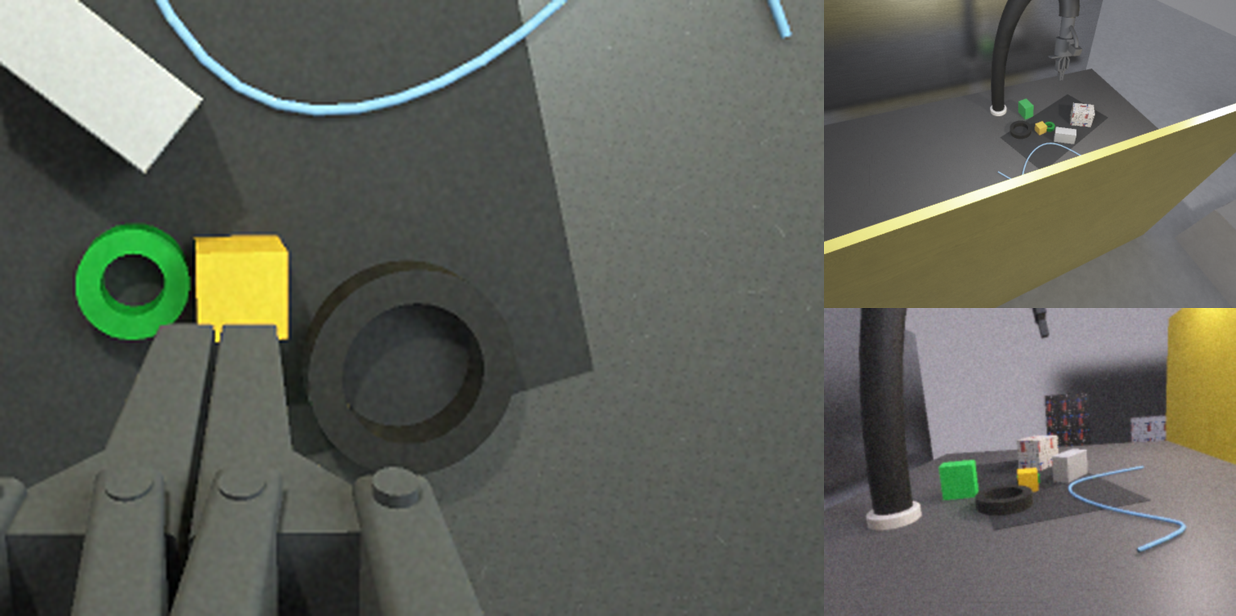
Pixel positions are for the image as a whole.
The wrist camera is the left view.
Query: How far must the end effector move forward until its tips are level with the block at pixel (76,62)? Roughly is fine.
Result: Something like 26 centimeters.
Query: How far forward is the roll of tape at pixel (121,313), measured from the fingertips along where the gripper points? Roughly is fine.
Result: Something like 29 centimeters.
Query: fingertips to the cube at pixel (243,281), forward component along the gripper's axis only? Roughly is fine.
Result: 27 centimeters along the approach axis.
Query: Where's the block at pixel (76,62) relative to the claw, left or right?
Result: Left, as far as I can tell.
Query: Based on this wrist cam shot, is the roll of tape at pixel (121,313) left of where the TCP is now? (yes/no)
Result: Yes
